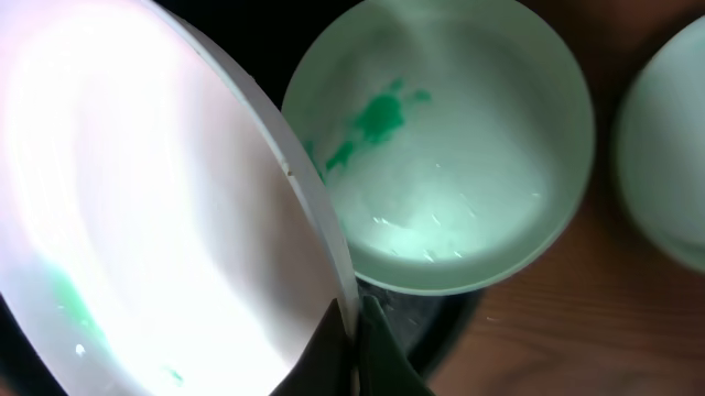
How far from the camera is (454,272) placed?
0.835 feet

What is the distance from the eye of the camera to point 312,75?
0.225 metres

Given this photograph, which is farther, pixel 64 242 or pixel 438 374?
pixel 438 374

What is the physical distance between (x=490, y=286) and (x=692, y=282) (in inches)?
6.31

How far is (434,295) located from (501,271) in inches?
2.02

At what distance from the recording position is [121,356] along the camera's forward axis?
6.20 inches

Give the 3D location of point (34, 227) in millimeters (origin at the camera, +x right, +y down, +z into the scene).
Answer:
(-131, 13, 148)

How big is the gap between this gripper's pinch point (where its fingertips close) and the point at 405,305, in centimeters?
17.1

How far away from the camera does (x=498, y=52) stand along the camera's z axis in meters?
0.230

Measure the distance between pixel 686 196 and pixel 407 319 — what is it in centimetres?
23.3

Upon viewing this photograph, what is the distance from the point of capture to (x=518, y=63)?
0.232m

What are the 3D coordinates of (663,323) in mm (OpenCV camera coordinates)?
(243, 99, 274)

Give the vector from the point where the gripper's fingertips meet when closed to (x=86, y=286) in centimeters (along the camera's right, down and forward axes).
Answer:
(-11.5, 0.5, 6.1)

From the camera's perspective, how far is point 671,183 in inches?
10.52

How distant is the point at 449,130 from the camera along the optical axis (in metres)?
0.245

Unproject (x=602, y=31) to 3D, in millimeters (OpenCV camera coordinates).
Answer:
(185, -121, 259)

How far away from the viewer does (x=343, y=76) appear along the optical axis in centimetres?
23.1

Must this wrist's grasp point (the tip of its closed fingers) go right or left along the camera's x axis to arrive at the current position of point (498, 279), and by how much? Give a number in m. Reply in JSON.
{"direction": "right", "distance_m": 0.106}

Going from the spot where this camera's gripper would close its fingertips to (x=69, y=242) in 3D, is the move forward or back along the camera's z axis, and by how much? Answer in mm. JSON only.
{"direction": "forward", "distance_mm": 56}

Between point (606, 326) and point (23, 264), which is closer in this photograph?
point (23, 264)

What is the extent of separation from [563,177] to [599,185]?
3.1cm

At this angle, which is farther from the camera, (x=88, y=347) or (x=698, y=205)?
(x=698, y=205)

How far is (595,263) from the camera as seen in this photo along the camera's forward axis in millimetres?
268

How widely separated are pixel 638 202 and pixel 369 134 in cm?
21.1
